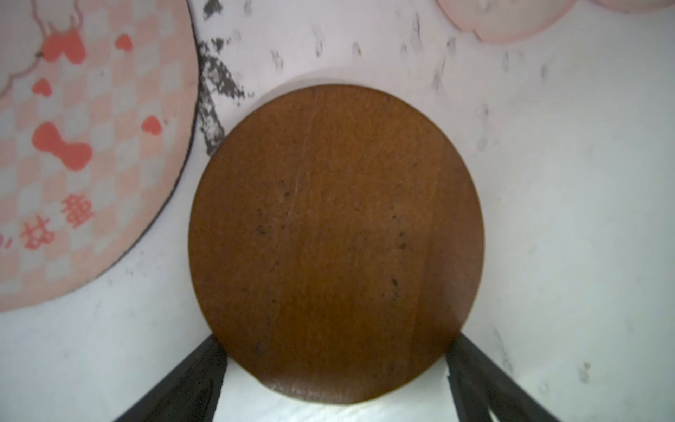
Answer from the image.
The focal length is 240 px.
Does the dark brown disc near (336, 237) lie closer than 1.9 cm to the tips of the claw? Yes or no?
No.
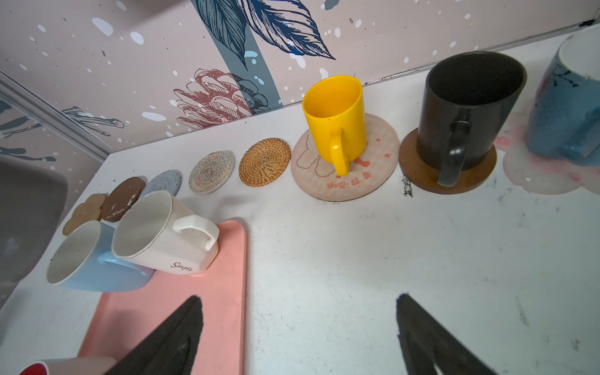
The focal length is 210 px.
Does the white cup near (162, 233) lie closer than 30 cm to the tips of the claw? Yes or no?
Yes.
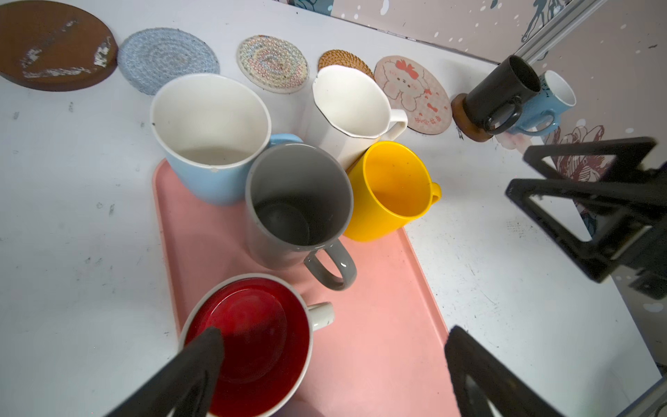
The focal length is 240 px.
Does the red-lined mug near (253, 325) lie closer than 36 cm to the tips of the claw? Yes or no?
Yes.
